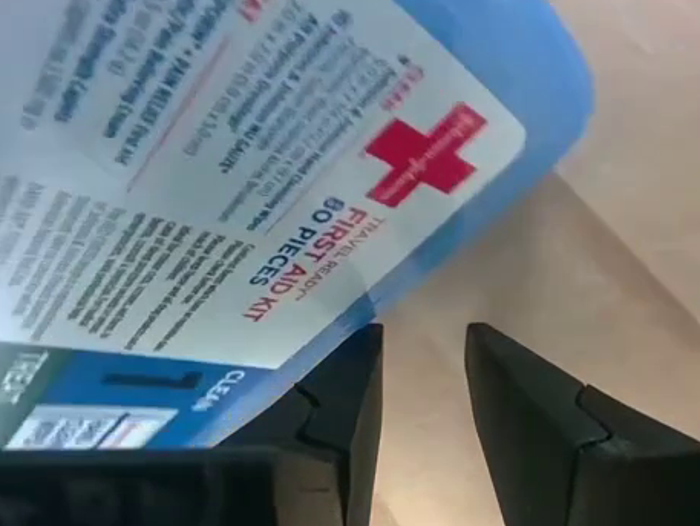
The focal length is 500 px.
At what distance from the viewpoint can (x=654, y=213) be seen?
0.081 metres

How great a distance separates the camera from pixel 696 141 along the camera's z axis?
76 mm

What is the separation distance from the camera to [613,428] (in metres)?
0.060

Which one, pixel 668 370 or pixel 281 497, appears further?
pixel 668 370

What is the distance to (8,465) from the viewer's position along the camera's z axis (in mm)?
35

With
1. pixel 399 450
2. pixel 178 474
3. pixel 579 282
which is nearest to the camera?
pixel 178 474

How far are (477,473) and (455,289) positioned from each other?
0.044 metres

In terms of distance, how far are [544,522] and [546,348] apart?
37 mm

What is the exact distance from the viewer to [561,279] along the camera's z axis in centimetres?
9.2

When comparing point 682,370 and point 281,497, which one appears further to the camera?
point 682,370

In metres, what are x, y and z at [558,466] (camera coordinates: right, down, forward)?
(0.027, 0.027, 0.062)

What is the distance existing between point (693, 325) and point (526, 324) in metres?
0.029

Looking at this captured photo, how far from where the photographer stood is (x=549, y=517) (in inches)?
2.58

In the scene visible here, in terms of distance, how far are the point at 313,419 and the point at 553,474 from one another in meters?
0.033

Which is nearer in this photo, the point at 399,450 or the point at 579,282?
the point at 579,282

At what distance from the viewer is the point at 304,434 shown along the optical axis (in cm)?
6.1

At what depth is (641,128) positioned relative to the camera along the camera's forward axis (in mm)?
80

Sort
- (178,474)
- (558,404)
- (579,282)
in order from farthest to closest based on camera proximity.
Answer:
(579,282) > (558,404) > (178,474)

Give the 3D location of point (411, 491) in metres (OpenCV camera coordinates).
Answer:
(0.015, 0.057, 0.122)

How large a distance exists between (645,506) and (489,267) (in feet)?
0.193

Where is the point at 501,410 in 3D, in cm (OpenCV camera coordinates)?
(2.6, 2.5, 8.2)

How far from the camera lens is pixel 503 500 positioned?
83mm

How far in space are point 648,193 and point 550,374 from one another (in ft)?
0.117
